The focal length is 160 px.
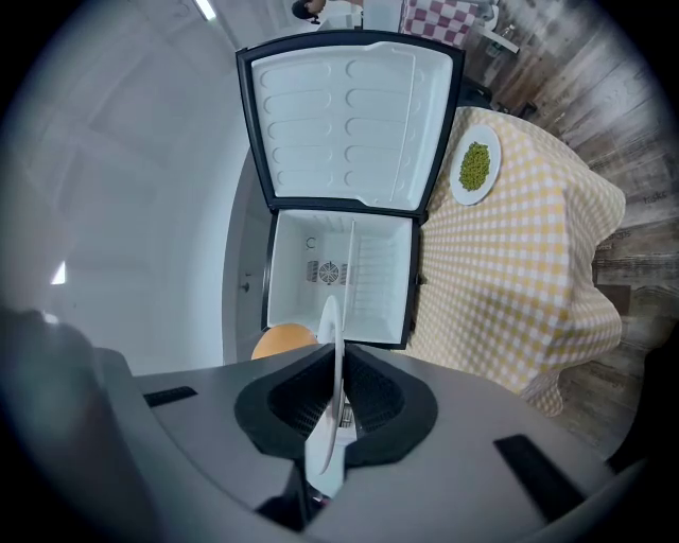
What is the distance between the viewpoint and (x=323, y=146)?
31.6cm

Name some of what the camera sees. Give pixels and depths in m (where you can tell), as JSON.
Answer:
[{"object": "plate", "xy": [335, 349], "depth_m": 0.100}, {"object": "bun", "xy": [279, 343]}]

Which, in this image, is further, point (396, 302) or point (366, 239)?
point (366, 239)

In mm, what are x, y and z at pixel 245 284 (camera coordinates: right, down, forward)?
(-1853, 315, 2845)

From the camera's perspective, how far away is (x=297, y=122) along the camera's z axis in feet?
0.90

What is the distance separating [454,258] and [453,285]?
5.9 centimetres

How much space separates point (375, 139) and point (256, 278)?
349.5 cm

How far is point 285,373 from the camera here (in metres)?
0.07

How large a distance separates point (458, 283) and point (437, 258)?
0.11 meters

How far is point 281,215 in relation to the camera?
19.36 inches

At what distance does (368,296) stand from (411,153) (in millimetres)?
530

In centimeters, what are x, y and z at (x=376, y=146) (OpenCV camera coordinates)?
(7.8, -27.1, 30.3)

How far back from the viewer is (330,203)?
42.0 cm

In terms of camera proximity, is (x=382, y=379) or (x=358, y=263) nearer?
(x=382, y=379)

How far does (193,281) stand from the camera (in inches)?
53.32

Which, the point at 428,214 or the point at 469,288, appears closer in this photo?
the point at 469,288

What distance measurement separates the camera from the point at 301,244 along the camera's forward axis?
2.211 feet

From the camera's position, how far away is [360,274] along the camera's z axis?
673 mm
